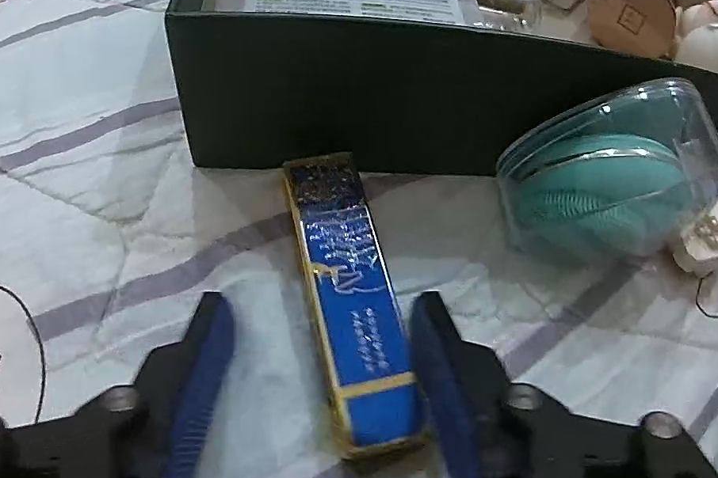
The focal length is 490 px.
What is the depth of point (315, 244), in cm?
12.2
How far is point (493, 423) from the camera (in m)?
0.071
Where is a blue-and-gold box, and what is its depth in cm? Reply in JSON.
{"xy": [374, 396], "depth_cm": 10.1}
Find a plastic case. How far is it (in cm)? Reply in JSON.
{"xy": [616, 175], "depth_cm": 10.5}
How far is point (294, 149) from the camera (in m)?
0.141
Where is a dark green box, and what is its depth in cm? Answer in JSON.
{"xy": [273, 89], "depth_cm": 12.2}
